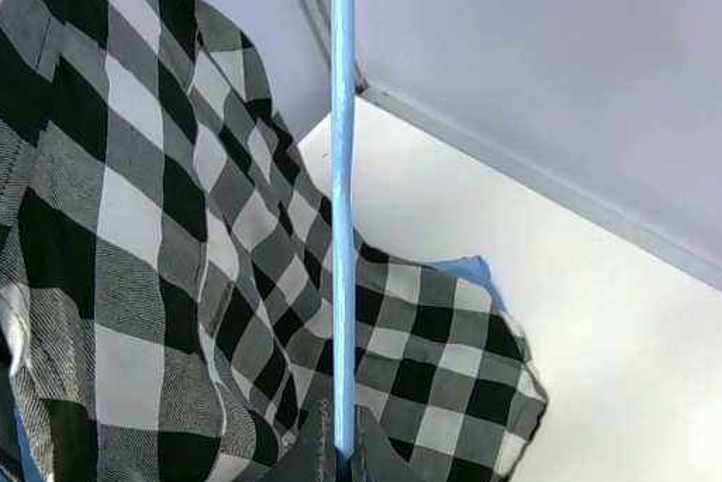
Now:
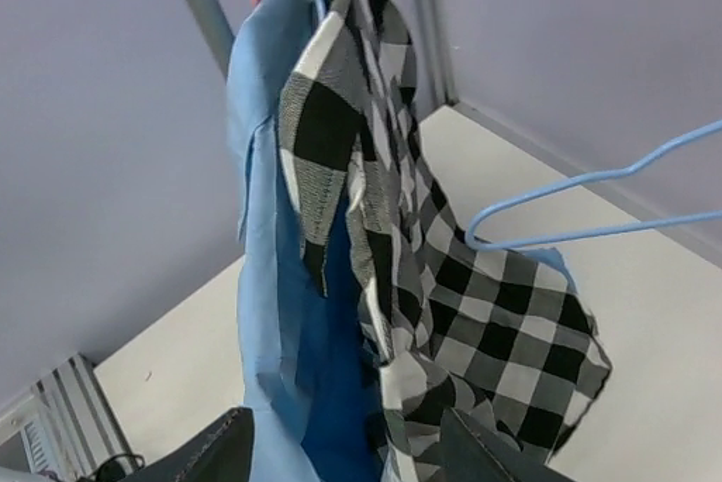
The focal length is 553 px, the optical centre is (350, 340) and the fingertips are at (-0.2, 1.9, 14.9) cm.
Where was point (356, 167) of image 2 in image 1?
[10, 308]
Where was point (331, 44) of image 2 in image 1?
out of view
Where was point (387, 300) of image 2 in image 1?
out of view
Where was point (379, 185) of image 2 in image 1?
[61, 324]
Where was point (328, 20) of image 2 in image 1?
out of view
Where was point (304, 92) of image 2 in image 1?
out of view
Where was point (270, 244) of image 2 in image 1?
out of view
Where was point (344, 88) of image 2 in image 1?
out of view
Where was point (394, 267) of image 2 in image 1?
[110, 430]
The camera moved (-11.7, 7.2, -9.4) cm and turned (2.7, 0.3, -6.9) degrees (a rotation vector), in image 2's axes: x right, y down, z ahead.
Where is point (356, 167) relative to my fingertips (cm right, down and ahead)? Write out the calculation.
Same point in image 1: (10, 308)
Lens distortion: small
Corrected for the turn = (10, 308) rotated by (-2.7, -0.3, 6.9) degrees = (12, 293)
Parallax in x = 12 − 356 = -344 px
Pixels from centre = 12 − 350 = -338 px
Depth = (focal length × move right − pixels from centre × move ahead) ÷ parallax = (553 × (-11.7) − (-338) × (-9.4)) ÷ (-344) = (-6470.1 − 3177.2) ÷ (-344) = -9647.3 ÷ (-344) = 28.0 cm
Right of the camera = (x − centre x) × depth ÷ focal length = (356 − 350) × 28.0 ÷ 553 = 0.3 cm
Down from the camera = (y − centre y) × depth ÷ focal length = (167 − 340) × 28.0 ÷ 553 = -8.8 cm
From the fingertips = (right, down, depth) − fingertips = (0.3, -8.8, 28.0) − (-0.2, 1.9, 14.9) = (0.5, -10.7, 13.1) cm
Between the fingers? no
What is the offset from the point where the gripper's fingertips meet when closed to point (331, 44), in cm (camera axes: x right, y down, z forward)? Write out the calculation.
Same point in image 1: out of view, so can't triangulate
Estimated depth ≈ 27.4 cm
Right of the camera = (x − centre x) × depth ÷ focal length = (331 − 350) × 27.4 ÷ 553 = -0.9 cm
Down from the camera = (y − centre y) × depth ÷ focal length = (44 − 340) × 27.4 ÷ 553 = -14.7 cm
From the fingertips = (right, down, depth) − fingertips = (-0.9, -14.7, 27.4) − (-0.2, 1.9, 14.9) = (-0.7, -16.6, 12.5) cm
Between the fingers? no
